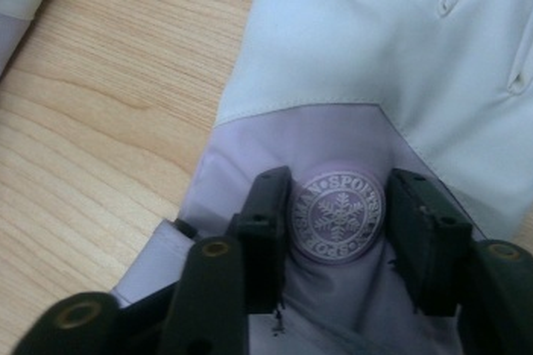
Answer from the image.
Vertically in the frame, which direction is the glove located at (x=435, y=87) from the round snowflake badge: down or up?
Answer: up
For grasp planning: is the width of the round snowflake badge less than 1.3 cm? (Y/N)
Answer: N
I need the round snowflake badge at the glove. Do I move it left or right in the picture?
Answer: right
